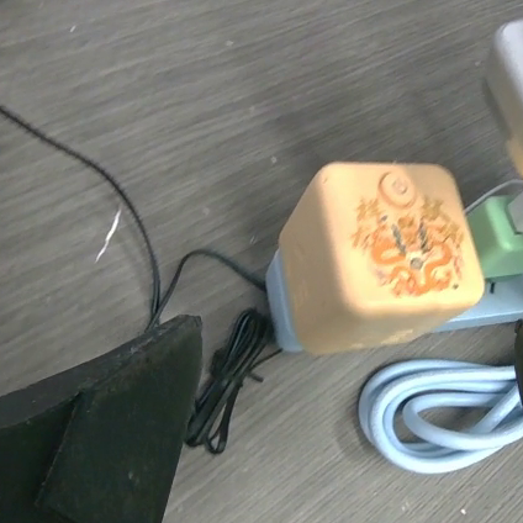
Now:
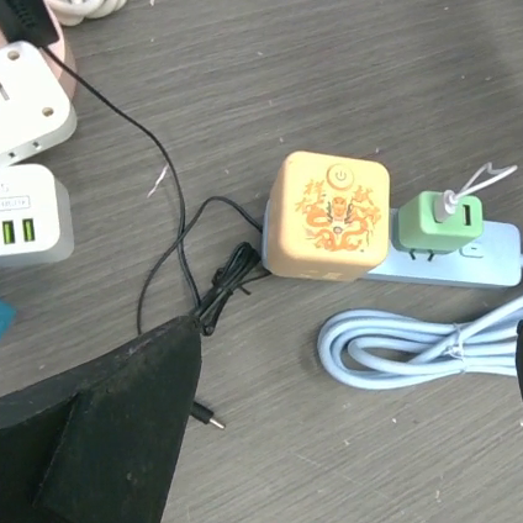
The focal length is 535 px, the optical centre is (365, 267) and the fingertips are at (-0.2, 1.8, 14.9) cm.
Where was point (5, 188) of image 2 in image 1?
out of view
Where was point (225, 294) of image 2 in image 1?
[233, 387]
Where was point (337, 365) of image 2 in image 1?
[392, 444]
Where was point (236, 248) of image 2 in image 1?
[238, 318]
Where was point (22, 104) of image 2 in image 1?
out of view
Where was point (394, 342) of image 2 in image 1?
[456, 397]
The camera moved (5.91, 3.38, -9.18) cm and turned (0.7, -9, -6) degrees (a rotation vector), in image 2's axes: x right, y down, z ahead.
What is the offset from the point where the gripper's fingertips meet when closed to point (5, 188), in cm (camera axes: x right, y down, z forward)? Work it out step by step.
Match in image 1: out of view, so can't triangulate
Estimated depth ~ 28.0 cm
Right of the camera ~ -19.1 cm
Down from the camera ~ -4.2 cm
From the fingertips = (right, down, depth) - fingertips = (-19.1, -4.2, 28.0) - (-0.2, 1.8, 14.9) = (-18.9, -6.0, 13.1) cm
Between the fingers? no
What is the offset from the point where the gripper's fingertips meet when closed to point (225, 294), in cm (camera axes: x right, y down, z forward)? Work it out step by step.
Match in image 1: (233, 387)
Lens distortion: small
Without the rotation = (233, 387) rotated by (-0.7, 9, 6) degrees = (307, 381)
Shift in y = 381 - 294 = 87 px
Pixels from centre = 381 - 267 = 114 px
Depth = (focal length * move down - pixels from centre * move ahead) / shift = (535 * 3.38 - 114 * (-9.18)) / 87 = (1808.3 - (-1046.52)) / 87 = 2854.82 / 87 = 32.8 cm
Right of the camera = (x - centre x) * depth / focal length = (225 - 365) * 32.8 / 535 = -8.6 cm
Down from the camera = (y - centre y) * depth / focal length = (294 - 267) * 32.8 / 535 = 1.7 cm
From the fingertips = (right, down, depth) - fingertips = (-8.6, 1.7, 32.8) - (-0.2, 1.8, 14.9) = (-8.4, -0.1, 17.9) cm
Between the fingers? no
